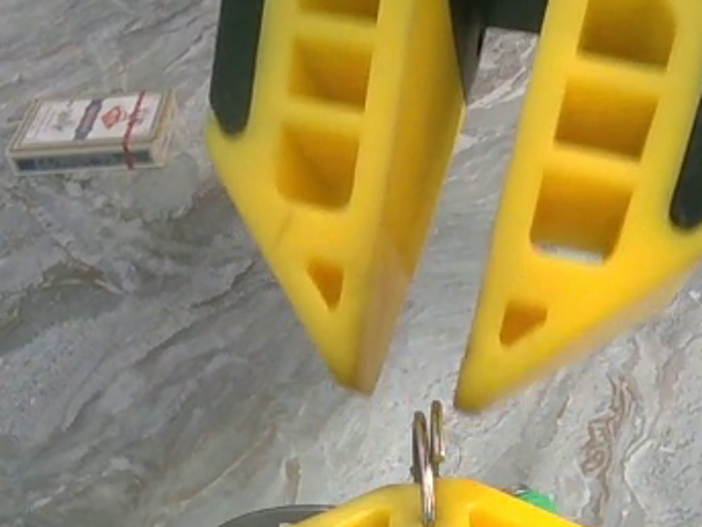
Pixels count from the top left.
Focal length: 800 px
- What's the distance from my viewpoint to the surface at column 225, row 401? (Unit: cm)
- The camera depth at the surface at column 225, row 401 is 35 centimetres.
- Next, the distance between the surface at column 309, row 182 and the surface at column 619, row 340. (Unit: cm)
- In the real scene, the surface at column 309, row 182 and the surface at column 619, row 340 are separated by 28 centimetres, point to point.
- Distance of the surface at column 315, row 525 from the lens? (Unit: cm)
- The distance between the lens and the surface at column 315, row 525 is 8 centimetres.
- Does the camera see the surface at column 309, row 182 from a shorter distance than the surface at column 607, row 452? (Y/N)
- Y
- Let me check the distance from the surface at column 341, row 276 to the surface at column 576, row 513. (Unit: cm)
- In the real scene, the surface at column 341, row 276 and the surface at column 576, row 513 are separated by 23 centimetres, point to point.
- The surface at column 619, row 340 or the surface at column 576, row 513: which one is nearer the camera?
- In the comparison between the surface at column 619, row 340 and the surface at column 576, row 513, the closer to the camera is the surface at column 576, row 513.
